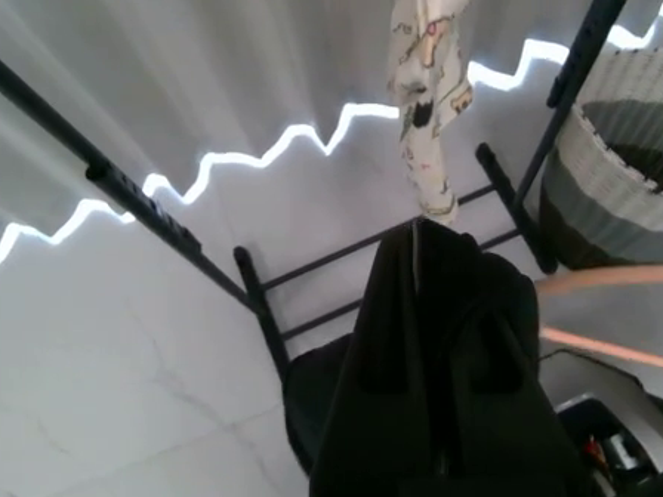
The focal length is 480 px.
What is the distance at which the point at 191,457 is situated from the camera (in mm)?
1145

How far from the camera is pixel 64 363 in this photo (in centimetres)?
126.0

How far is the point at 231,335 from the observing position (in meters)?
1.234

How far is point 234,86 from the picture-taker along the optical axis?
1.240 meters

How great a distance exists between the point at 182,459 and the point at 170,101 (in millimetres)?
858

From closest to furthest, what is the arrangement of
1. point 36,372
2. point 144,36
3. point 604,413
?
1. point 604,413
2. point 144,36
3. point 36,372

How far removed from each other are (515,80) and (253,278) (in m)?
0.959

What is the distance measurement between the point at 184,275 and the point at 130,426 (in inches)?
15.18

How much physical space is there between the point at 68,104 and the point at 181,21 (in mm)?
323

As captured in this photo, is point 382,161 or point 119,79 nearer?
point 119,79

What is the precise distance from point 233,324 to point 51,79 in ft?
2.189

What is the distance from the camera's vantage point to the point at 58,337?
4.215 feet

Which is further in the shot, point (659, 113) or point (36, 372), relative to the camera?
point (36, 372)

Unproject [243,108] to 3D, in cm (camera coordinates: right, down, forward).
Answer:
(-23.1, -37.6, 132.4)

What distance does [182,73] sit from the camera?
3.786ft

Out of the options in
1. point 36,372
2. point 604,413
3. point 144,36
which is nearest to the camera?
point 604,413

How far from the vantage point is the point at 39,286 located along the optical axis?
134.0 centimetres

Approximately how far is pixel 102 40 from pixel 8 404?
89.7 centimetres

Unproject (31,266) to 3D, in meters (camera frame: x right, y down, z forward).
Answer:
(-0.798, 0.051, 1.361)

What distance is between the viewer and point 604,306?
44.83 inches

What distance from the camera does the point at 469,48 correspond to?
4.314ft

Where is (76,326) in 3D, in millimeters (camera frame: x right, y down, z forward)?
(-649, 201, 1290)
